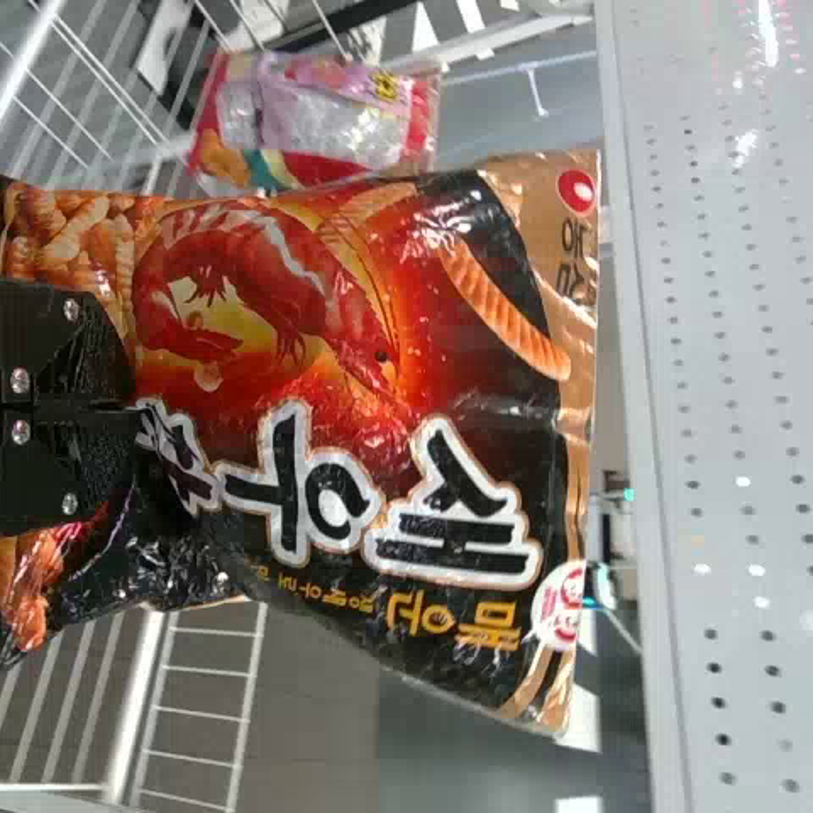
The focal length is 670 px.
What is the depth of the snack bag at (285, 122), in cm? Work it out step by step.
Actual size ≈ 20.8 cm
Edge pixels: (201, 117), (434, 132)
Size in pixels = sqrt((434 - 201)^2 + (132 - 117)^2) = 233 px
Depth = focal length * actual size / size in pixels = 670 * 20.8 / 233 = 59.8 cm
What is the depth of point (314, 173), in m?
0.589
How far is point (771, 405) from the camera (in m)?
0.372
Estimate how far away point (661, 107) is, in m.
0.501
